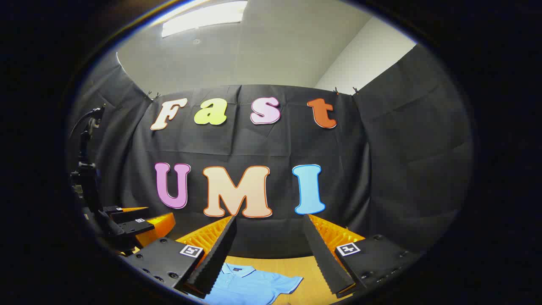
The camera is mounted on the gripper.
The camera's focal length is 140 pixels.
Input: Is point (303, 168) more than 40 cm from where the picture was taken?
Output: yes
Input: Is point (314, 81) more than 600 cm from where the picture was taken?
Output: no
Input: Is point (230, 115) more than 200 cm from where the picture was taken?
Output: no
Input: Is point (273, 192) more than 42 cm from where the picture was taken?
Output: yes
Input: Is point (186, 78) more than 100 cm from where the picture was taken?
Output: yes
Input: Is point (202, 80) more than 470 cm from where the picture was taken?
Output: no
